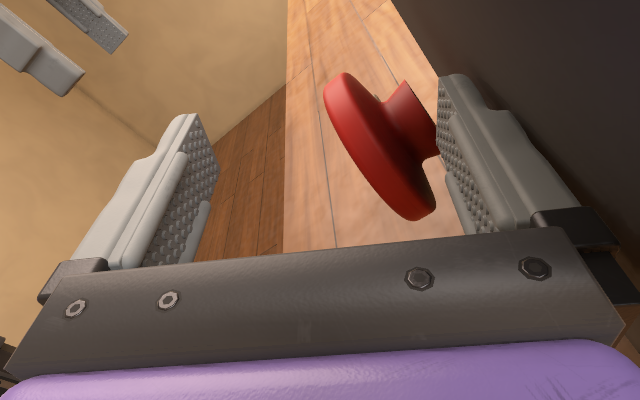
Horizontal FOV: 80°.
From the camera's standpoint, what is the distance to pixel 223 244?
2.227 meters

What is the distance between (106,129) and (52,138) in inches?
20.88

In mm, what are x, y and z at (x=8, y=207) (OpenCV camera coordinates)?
(-1870, 45, 2279)

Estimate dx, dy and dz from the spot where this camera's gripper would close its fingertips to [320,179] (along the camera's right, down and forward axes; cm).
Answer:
(0.1, 0.1, 37.3)

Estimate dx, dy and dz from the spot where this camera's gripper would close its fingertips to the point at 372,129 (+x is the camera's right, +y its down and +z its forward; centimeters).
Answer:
(2.2, 0.0, 0.7)

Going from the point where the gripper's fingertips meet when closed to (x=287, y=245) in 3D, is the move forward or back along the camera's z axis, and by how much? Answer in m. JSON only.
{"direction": "forward", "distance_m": 0.327}

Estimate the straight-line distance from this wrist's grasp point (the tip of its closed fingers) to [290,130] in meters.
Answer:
0.563

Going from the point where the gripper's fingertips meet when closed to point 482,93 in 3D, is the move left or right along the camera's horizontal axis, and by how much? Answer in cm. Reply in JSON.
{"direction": "right", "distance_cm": 6.2}

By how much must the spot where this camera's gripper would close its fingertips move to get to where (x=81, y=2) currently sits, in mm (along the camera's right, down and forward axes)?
(-219, -152, 197)

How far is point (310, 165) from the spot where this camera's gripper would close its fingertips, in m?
0.417

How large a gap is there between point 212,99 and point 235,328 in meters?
3.597

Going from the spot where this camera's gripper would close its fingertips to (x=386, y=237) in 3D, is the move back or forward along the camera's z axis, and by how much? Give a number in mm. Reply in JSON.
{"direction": "forward", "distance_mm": 222}

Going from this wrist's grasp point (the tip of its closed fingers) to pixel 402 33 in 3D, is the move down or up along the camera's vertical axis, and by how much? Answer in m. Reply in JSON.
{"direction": "up", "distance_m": 0.252}

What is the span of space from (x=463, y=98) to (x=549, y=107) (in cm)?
5.0

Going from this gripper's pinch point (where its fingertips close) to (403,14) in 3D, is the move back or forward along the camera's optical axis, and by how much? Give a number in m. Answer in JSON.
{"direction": "forward", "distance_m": 0.109}

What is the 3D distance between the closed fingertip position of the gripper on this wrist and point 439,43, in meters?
0.072

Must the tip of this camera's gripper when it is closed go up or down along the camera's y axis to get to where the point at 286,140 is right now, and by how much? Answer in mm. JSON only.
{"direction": "up", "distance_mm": 79}

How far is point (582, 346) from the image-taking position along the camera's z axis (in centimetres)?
5.0

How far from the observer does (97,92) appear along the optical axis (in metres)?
3.300

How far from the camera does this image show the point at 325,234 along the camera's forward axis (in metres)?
0.440
